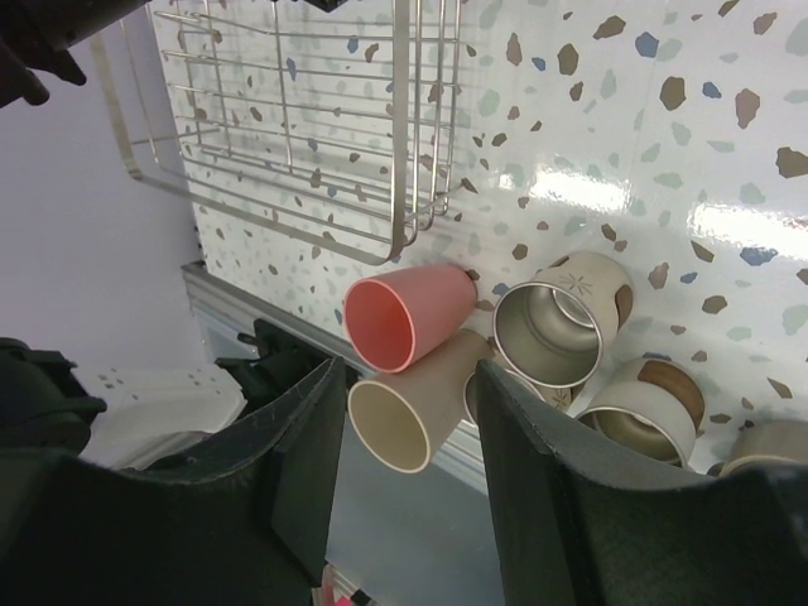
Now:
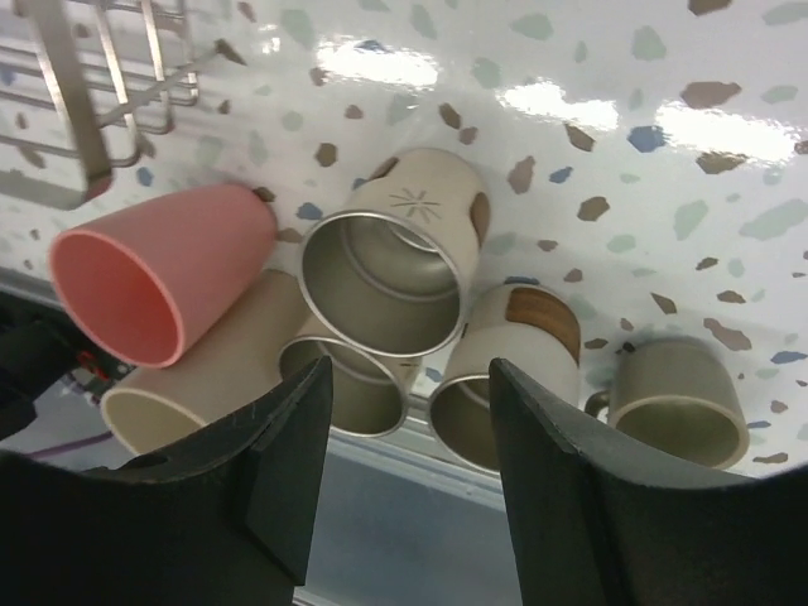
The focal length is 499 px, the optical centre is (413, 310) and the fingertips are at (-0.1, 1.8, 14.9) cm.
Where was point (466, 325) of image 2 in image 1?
[609, 382]
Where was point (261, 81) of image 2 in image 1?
[485, 203]
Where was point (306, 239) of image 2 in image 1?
[499, 302]
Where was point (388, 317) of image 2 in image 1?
[547, 362]
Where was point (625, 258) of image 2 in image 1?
[743, 345]
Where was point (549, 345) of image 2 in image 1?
[669, 401]
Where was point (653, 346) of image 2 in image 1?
[771, 425]
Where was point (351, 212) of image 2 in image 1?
[533, 282]
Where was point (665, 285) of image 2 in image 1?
[780, 372]
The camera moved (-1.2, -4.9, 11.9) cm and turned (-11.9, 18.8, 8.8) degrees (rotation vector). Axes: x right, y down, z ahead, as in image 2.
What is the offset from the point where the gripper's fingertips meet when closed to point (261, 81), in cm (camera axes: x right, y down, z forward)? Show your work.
In image 1: (485, 203)
Lens distortion: small, but there's too little parallax to triangulate reliably
Estimated depth ≈ 26.0 cm
Right of the camera ≈ -8.0 cm
Down from the camera ≈ -12.1 cm
From the fingertips = (right, down, depth) - fingertips = (-8.0, -12.1, 26.0) - (-0.1, 1.8, 14.9) = (-7.9, -13.9, 11.1) cm
Between the fingers? no
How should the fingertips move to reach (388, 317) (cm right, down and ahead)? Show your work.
In image 1: (547, 362)
Lens distortion: small
Without the rotation = (547, 362) rotated by (11.9, -18.8, -8.8) degrees = (379, 249)
Shift in y = 249 - 317 = -68 px
Pixels from centre = 249 - 310 = -61 px
Depth = (focal length * move down - pixels from centre * move ahead) / shift = (499 * (-4.9) - (-61) * 11.9) / (-68) = (-2445.1 - (-725.9)) / (-68) = -1719.2 / (-68) = 25.3 cm
Right of the camera = (x - centre x) * depth / focal length = (388 - 413) * 25.3 / 499 = -1.3 cm
Down from the camera = (y - centre y) * depth / focal length = (317 - 310) * 25.3 / 499 = 0.4 cm
From the fingertips = (right, down, depth) - fingertips = (-1.3, 0.4, 25.3) - (-0.1, 1.8, 14.9) = (-1.2, -1.4, 10.4) cm
Between the fingers? no
